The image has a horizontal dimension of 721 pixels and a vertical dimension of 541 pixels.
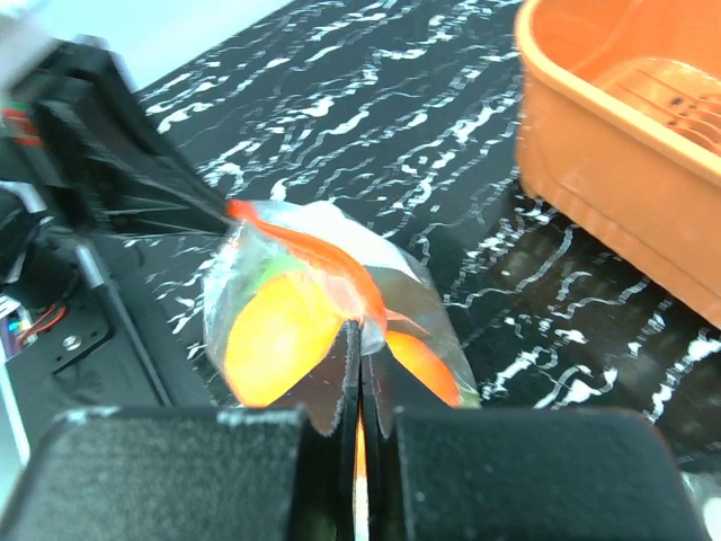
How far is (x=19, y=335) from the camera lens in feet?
1.55

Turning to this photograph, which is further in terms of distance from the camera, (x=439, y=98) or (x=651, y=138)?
(x=439, y=98)

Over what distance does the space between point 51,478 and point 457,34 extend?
676 mm

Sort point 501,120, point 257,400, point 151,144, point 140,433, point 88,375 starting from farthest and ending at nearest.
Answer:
point 501,120
point 88,375
point 151,144
point 257,400
point 140,433

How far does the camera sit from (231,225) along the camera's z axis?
276 millimetres

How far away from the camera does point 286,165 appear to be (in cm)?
52.8

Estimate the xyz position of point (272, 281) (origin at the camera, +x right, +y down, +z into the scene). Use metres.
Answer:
(-0.049, 0.003, 0.235)

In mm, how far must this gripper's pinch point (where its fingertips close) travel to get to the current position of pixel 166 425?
117

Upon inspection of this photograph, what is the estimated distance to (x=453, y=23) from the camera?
60.8cm

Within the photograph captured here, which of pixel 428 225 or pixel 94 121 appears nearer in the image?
pixel 94 121

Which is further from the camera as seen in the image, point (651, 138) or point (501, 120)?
point (501, 120)

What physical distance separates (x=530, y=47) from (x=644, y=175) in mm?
123

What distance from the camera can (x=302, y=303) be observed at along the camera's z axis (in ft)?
0.70

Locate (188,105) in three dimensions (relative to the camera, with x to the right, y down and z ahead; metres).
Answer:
(-0.245, -0.237, 0.610)

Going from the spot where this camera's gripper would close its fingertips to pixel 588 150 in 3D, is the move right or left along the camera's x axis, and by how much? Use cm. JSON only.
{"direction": "right", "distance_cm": 16.9}

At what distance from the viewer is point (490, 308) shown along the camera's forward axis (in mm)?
406

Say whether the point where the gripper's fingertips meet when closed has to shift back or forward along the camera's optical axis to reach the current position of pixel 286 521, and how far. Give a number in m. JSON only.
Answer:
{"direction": "back", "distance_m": 0.117}

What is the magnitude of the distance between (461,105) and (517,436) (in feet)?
1.82

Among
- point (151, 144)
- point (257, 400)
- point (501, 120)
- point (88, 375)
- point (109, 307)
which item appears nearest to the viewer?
point (257, 400)

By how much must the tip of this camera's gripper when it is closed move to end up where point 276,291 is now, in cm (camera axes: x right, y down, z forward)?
(-4.4, -1.1, 8.0)

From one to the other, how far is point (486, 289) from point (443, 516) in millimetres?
401

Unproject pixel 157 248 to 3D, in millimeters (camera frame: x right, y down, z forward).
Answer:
(-237, -31, 500)

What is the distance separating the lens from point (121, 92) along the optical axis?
0.23m

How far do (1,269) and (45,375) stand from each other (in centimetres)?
11.9

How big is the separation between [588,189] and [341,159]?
272mm

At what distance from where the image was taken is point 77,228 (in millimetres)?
260

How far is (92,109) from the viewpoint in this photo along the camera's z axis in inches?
8.59
